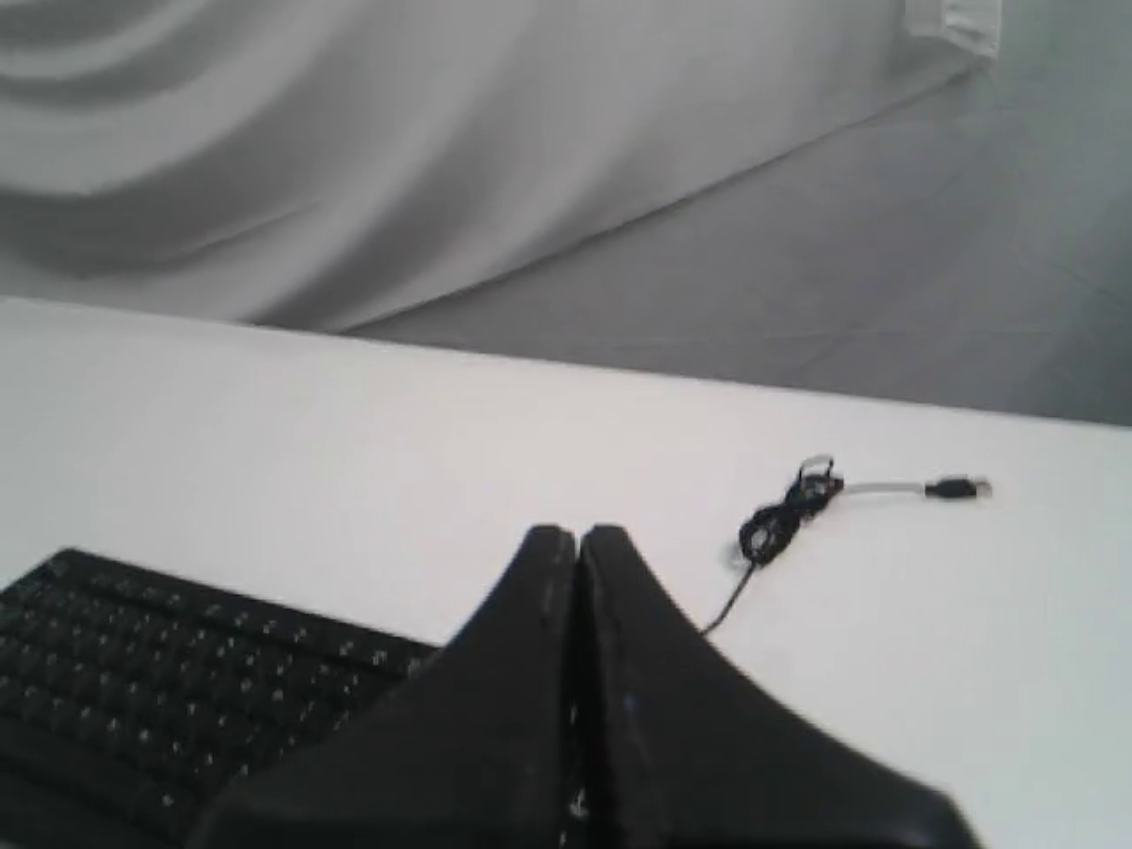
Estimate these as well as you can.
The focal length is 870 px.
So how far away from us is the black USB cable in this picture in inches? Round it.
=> 20
